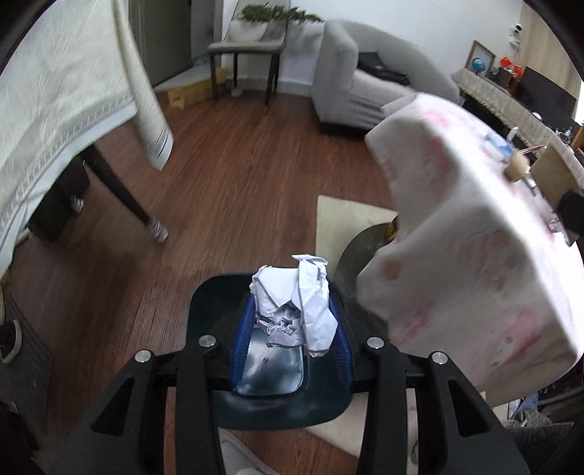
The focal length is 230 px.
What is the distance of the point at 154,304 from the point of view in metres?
0.527

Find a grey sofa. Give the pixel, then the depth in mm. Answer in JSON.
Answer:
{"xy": [350, 69], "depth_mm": 717}

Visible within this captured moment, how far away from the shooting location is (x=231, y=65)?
3.956 feet

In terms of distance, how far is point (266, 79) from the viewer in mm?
1315

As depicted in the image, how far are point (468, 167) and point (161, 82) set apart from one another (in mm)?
2500

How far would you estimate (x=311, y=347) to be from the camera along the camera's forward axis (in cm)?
8.7

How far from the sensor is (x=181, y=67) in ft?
5.516

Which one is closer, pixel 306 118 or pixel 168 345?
pixel 168 345

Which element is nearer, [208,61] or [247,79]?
[247,79]

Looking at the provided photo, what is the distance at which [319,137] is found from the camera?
1.057 metres

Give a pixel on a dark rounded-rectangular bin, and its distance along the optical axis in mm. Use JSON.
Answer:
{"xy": [208, 303], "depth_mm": 339}

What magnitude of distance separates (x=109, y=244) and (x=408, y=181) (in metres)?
0.853

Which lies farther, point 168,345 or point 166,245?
point 166,245

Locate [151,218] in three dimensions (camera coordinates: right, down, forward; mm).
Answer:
(-405, -69, 564)

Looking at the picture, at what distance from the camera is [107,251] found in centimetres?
58.2

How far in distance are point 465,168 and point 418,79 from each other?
129.2cm

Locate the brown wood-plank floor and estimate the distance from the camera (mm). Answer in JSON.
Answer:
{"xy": [226, 183], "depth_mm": 800}

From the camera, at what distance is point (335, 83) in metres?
0.800

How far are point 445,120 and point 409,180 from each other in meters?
0.095

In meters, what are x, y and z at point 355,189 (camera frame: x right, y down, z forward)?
(0.262, -0.213, 0.863)
